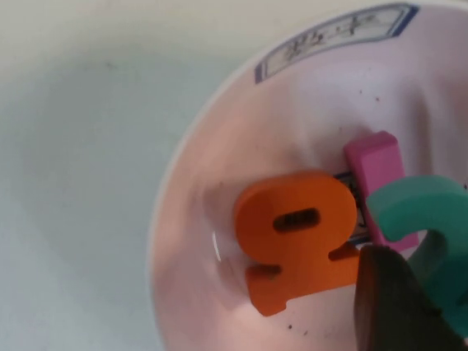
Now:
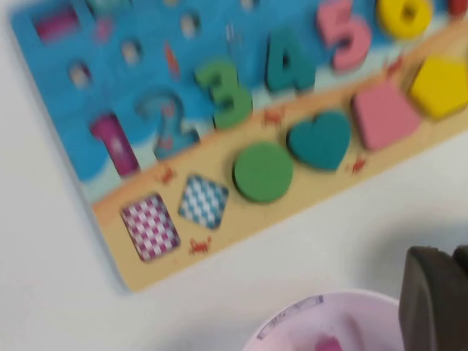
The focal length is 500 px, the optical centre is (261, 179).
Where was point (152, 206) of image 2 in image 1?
out of view
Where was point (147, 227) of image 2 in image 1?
out of view
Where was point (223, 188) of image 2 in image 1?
out of view
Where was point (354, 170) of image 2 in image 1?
out of view
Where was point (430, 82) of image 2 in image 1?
out of view
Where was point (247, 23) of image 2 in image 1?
out of view
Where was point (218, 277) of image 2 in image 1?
out of view
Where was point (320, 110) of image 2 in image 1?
out of view
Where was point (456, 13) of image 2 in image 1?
out of view
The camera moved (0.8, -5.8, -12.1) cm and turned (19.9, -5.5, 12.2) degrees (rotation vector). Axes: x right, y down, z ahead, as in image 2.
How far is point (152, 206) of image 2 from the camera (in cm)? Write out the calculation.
Match in image 1: out of view, so can't triangulate
Estimated depth ≈ 28.5 cm
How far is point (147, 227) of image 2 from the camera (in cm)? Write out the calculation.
Match in image 1: out of view, so can't triangulate
Estimated depth ≈ 28.4 cm
